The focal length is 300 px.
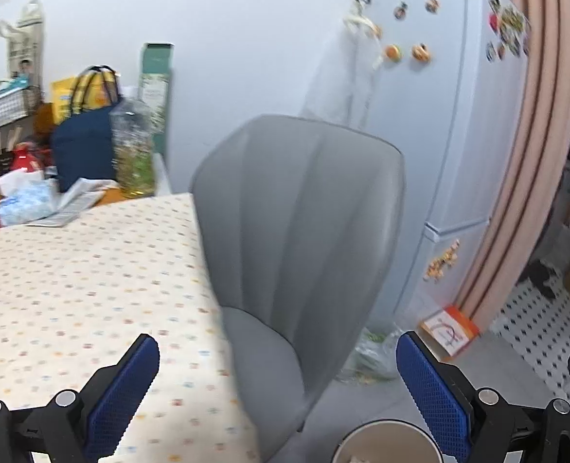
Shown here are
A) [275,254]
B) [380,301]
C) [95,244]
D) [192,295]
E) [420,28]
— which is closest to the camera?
[192,295]

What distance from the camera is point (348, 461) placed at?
0.567 meters

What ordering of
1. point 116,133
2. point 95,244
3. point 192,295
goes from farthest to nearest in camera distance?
point 116,133, point 95,244, point 192,295

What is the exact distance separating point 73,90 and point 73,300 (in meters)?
0.526

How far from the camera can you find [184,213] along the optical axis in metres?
0.529

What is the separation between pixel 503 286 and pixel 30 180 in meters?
1.622

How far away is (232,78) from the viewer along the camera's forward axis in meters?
0.926

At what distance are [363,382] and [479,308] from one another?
2.190 feet

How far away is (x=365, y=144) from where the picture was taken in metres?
0.513

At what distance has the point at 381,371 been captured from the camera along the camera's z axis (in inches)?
36.69

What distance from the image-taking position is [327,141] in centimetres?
57.3

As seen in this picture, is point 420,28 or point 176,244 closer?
point 176,244

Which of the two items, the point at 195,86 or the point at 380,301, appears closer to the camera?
the point at 195,86

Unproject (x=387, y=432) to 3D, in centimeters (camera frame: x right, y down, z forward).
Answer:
(22.5, 42.4, 50.8)

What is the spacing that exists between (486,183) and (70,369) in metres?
1.215

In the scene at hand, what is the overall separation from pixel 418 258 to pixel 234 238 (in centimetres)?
65.1

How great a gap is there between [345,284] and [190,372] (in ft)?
0.977

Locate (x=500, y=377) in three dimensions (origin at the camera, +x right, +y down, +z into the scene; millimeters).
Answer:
(1004, 646, 987)

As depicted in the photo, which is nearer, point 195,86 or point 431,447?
point 431,447

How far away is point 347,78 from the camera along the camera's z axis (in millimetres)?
1027

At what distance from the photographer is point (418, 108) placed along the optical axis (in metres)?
0.835

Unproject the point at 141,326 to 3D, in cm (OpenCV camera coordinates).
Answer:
(-15.8, 10.2, 29.0)

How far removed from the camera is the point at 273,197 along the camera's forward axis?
627 millimetres
